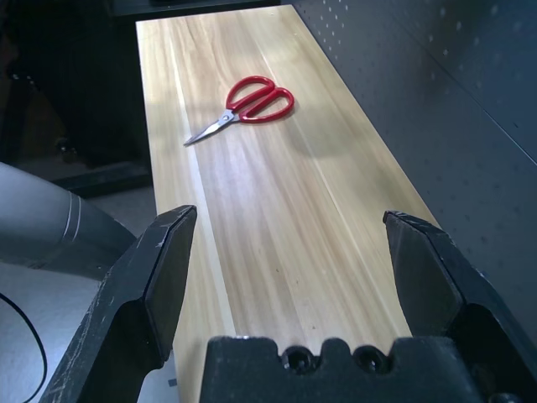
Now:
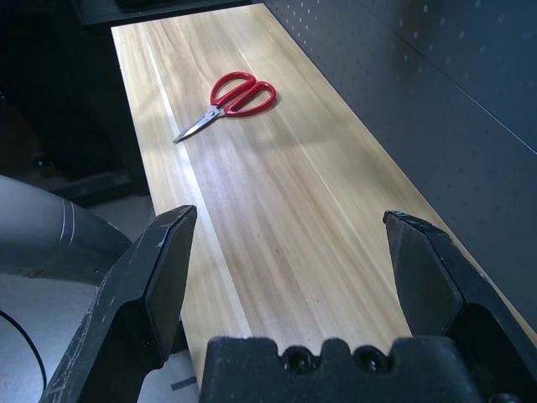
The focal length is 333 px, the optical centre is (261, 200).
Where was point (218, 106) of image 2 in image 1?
[233, 110]
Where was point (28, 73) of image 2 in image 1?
[56, 61]
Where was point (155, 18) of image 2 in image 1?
[181, 13]
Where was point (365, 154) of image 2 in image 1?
[381, 173]
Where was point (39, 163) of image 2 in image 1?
[62, 148]
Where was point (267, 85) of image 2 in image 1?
[285, 91]
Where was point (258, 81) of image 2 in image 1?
[276, 87]
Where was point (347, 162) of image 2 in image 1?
[361, 180]
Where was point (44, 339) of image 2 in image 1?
[51, 321]
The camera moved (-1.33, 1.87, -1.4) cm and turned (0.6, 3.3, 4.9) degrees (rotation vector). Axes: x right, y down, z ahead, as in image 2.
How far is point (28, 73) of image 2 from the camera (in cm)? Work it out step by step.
In image 1: (56, 61)
Lens distortion: small
With the camera's turn undone = (56, 61) rotated by (-0.6, -3.3, -4.9) degrees = (18, 79)
Shift in x = 18 - 28 = -10 px
Pixels from centre = 18 - 261 = -243 px
Depth = (focal length * move right - pixels from centre * move ahead) / shift = (333 * (-1.33) - (-243) * (-1.4)) / (-10) = (-442.89 - 340.2) / (-10) = -783.09 / (-10) = 78.3 cm
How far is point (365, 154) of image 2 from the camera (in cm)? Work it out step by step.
In image 1: (381, 173)
Lens distortion: small
With the camera's turn undone = (381, 173) rotated by (-0.6, -3.3, -4.9) degrees = (357, 168)
Shift in y = 168 - 154 = 14 px
Pixels from centre = 168 - 200 = -32 px
Depth = (focal length * move down - pixels from centre * move ahead) / shift = (333 * 1.87 - (-32) * (-1.4)) / 14 = (622.71 - 44.8) / 14 = 577.91 / 14 = 41.3 cm
